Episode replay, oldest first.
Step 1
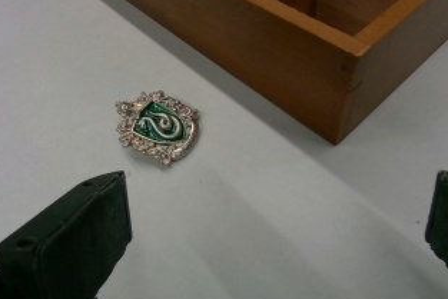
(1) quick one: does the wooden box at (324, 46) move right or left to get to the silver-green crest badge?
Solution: left
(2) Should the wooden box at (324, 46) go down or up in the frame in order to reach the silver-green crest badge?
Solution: down
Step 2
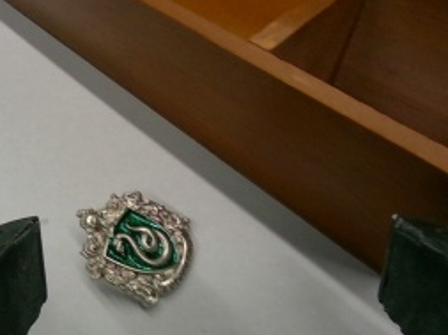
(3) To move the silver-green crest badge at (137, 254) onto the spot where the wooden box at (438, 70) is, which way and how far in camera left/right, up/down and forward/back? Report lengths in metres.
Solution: right: 0.100 m, up: 0.060 m, forward: 0.006 m
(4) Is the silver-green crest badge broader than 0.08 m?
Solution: no
